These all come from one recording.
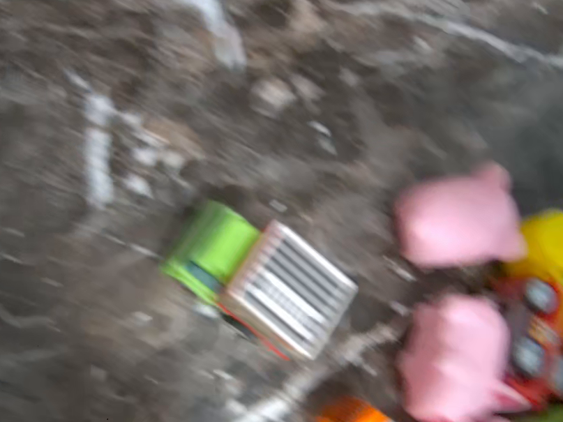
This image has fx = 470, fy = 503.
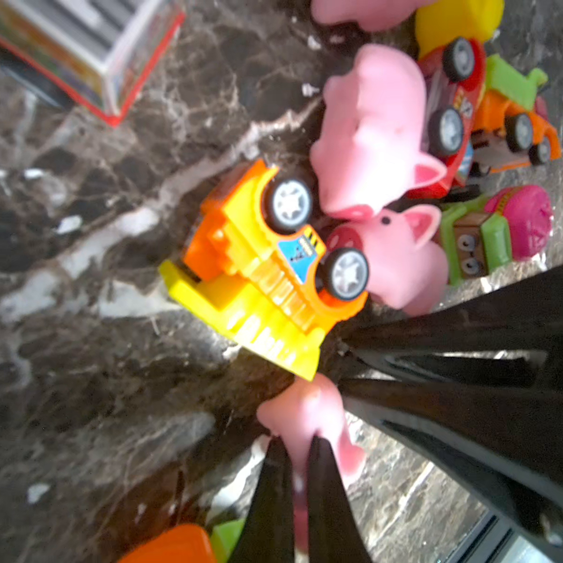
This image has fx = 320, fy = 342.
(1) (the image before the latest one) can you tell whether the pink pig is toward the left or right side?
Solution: Right.
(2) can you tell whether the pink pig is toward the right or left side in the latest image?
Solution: Right.
